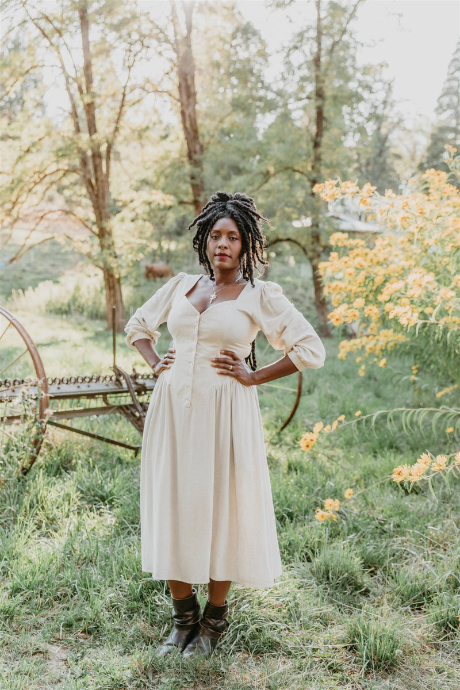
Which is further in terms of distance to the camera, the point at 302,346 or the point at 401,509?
the point at 401,509

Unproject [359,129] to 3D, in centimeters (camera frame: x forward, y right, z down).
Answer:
(1075, 241, -399)

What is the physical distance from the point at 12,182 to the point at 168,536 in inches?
341

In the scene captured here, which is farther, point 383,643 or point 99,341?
point 99,341

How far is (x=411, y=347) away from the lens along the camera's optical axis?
522cm

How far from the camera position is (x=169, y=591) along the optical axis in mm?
3068

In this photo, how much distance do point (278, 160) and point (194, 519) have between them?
911cm

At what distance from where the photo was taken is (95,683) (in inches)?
95.0

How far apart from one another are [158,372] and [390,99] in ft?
60.9

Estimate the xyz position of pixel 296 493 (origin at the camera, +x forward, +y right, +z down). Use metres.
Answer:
(4.08, 0.47, 1.05)

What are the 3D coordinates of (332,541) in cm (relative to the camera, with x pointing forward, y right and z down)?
(365, 65, 124)

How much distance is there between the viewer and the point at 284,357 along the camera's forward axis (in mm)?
2588

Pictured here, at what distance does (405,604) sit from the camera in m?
3.08

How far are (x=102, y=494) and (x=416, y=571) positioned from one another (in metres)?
2.10

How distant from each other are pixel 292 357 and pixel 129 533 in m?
1.89

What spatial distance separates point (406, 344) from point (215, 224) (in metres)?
3.10

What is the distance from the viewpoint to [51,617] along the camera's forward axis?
9.38 ft

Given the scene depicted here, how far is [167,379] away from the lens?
2.57 m

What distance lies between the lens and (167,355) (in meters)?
2.61

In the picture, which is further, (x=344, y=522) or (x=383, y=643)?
(x=344, y=522)

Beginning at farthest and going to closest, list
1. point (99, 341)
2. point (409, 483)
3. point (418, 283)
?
1. point (99, 341)
2. point (409, 483)
3. point (418, 283)

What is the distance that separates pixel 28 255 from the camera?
841 inches

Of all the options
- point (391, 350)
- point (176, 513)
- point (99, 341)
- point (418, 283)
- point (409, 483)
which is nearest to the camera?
point (176, 513)
